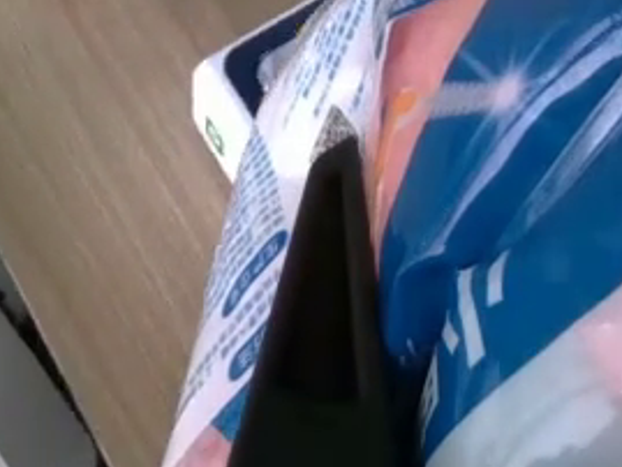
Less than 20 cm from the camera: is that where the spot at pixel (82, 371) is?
No
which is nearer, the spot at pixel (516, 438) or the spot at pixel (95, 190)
The spot at pixel (516, 438)
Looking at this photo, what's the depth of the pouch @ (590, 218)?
7 cm
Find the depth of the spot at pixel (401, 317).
8 cm
